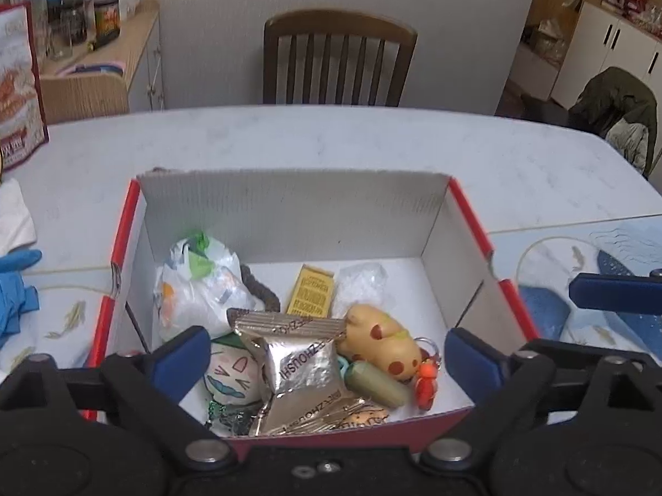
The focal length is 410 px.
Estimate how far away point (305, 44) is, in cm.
107.7
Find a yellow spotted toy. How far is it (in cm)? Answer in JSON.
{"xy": [383, 340], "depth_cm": 29.4}
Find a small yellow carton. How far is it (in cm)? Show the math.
Position in the image: (311, 296)
Opposite edges: (293, 288), (331, 298)
Size in the image = sqrt((331 - 293)^2 + (298 - 288)^2) = 39 px
Real size: about 3.2 cm
Depth = focal length * real size / size in the image = 410 * 3.2 / 39 = 33.6 cm
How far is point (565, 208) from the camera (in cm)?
53.9
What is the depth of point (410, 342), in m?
0.300
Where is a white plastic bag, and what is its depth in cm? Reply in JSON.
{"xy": [201, 285], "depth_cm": 26.6}
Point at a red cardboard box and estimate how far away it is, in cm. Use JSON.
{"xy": [284, 214], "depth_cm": 35.3}
